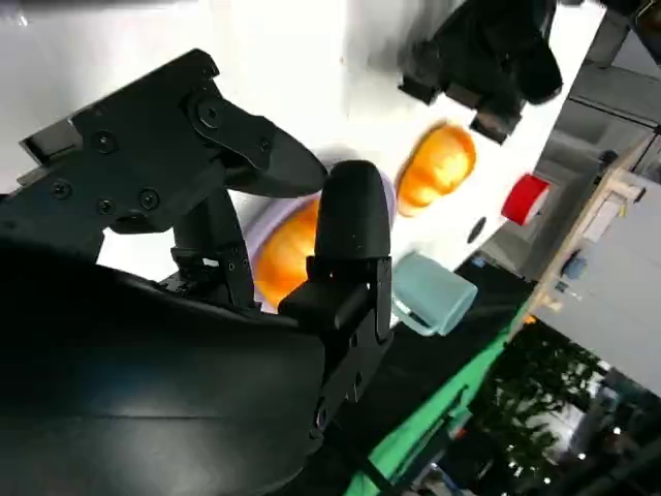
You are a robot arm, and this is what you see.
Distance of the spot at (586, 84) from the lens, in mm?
About 2028 mm from the camera.
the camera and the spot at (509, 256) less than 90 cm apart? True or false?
false
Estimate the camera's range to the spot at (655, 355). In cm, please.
207.3 cm from the camera.
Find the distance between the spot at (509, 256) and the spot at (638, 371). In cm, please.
approx 96.7 cm
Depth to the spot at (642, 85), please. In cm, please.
The camera is 192.5 cm from the spot at (642, 85).
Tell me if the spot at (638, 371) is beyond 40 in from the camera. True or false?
true
